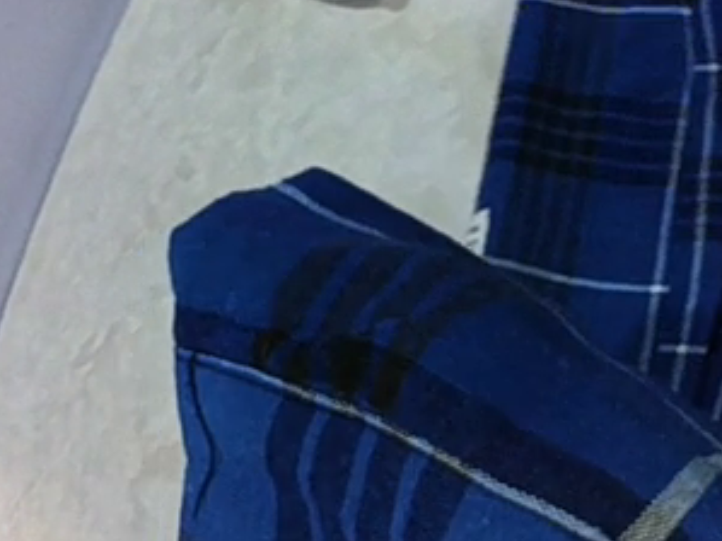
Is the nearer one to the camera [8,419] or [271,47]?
[271,47]

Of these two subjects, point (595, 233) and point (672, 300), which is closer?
point (672, 300)

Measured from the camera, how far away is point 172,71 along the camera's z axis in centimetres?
53.0

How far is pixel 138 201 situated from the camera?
512 millimetres

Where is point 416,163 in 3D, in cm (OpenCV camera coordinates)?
(2.7, -5.3, 40.2)

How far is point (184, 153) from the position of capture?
500 mm

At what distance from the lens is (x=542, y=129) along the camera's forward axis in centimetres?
34.2

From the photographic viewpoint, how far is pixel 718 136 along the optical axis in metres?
0.310

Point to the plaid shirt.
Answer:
(694, 382)

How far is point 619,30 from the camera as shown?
13.45 inches

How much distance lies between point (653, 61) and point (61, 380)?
0.404 m

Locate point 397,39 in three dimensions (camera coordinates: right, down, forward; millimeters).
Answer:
(18, -124, 430)

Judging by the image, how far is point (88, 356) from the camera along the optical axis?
50.3 centimetres

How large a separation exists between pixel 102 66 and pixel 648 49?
0.406 meters

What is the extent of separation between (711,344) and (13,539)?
45.2 centimetres

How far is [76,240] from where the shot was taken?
1.773 feet

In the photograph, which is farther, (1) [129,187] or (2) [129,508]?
(1) [129,187]

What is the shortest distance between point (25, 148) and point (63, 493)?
0.825 feet
